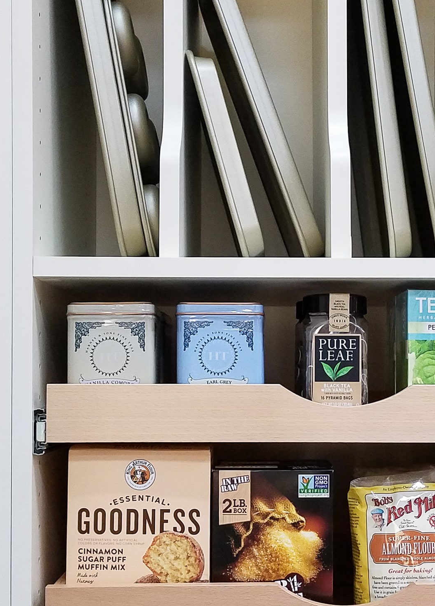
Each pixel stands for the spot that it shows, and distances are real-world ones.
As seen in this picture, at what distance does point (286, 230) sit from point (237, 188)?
0.13m

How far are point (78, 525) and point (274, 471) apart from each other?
0.22m

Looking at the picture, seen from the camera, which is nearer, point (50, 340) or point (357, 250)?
point (50, 340)

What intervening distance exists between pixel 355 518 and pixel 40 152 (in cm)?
53

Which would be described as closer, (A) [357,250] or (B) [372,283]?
(B) [372,283]

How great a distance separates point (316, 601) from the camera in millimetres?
898

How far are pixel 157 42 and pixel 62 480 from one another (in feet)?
2.10

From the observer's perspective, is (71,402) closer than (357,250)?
Yes

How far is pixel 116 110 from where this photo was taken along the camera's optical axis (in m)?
0.96

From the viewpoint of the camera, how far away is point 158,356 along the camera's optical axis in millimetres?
972

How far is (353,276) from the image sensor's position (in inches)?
35.5

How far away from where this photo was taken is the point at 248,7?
4.16ft

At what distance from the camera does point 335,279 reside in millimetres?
921

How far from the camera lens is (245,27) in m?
1.14

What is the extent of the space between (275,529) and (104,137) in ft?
1.53

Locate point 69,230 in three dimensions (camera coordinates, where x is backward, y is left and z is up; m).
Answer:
(-1.07, 0.18, 0.09)

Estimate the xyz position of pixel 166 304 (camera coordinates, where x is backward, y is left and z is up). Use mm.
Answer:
(-1211, 71, -4)

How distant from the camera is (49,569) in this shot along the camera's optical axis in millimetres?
961

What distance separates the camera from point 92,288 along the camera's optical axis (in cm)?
108

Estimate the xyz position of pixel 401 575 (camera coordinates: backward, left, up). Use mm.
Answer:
(-892, -197, -294)

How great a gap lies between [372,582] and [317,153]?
21.2 inches
